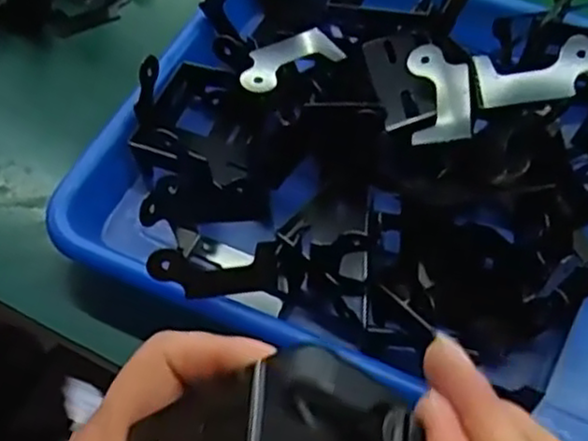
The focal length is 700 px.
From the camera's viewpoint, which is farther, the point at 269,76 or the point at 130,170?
the point at 130,170

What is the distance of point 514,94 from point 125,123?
18.3 cm

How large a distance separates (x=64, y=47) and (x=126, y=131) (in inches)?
5.32

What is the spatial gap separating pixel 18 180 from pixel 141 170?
0.223ft

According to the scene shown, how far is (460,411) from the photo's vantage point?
0.650 ft

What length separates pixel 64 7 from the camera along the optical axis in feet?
1.43

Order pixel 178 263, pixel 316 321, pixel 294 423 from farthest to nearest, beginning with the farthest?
pixel 316 321, pixel 178 263, pixel 294 423

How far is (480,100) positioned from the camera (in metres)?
0.30

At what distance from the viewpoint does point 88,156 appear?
336mm

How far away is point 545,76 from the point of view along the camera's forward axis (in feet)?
0.97

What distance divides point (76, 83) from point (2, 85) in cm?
4.6

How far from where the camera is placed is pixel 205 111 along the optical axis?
383mm

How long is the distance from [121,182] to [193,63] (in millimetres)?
81

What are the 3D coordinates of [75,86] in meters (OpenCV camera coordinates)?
(-0.145, -0.089, 0.456)

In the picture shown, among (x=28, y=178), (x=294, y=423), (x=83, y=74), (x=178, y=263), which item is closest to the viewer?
(x=294, y=423)

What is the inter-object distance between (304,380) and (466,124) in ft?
0.51

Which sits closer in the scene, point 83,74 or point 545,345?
point 545,345

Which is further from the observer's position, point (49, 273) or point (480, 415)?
point (49, 273)

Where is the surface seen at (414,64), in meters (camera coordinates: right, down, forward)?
(0.055, -0.072, 0.321)

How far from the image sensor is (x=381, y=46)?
13.75 inches

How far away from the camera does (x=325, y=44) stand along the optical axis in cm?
32.4

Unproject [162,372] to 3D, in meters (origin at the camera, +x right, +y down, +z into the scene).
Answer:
(-0.041, 0.047, 0.214)

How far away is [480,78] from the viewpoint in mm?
301
